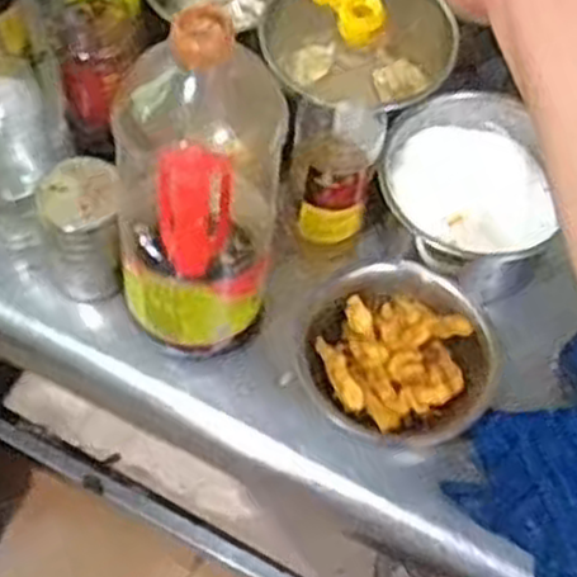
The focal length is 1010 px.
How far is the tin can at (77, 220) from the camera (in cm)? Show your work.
Opposite edges: (77, 155), (82, 302)
True span: about 11.2 cm
Span in pixels = sqrt((82 - 77)^2 + (302 - 155)^2) = 147 px
Distance from the camera = focal length * true span / span in pixels = 1010 * 11.2 / 147 = 77.0 cm
